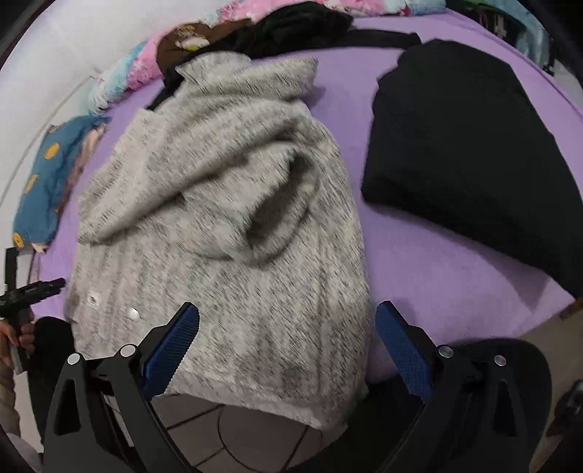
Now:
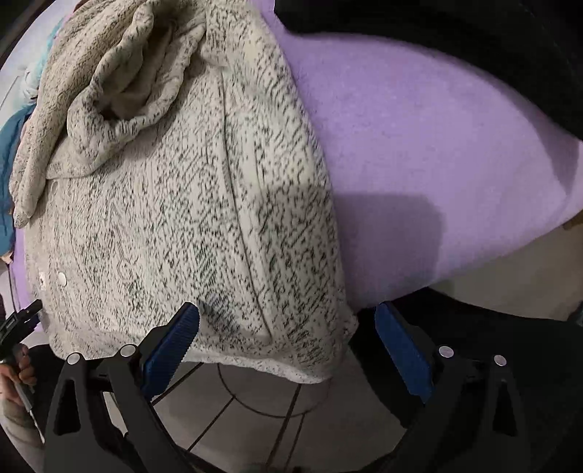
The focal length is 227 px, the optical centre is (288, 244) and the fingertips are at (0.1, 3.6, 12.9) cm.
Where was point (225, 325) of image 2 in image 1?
[293, 382]
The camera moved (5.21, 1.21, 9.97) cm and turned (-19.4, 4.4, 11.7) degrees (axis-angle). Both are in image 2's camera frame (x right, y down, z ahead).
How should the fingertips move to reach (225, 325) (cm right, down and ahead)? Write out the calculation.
Same point in image 1: (293, 382)
Lens distortion: too large to triangulate
Depth by eye: about 10.9 cm
Right of the camera: about -3.3 cm
Down from the camera: about 4.2 cm
From the fingertips = (right, down, depth) - fingertips = (-3.3, 4.2, 10.9) - (0.1, 3.6, 12.9) = (-3.4, 0.6, -2.0) cm
Would the fingertips close on that exact spot? maybe
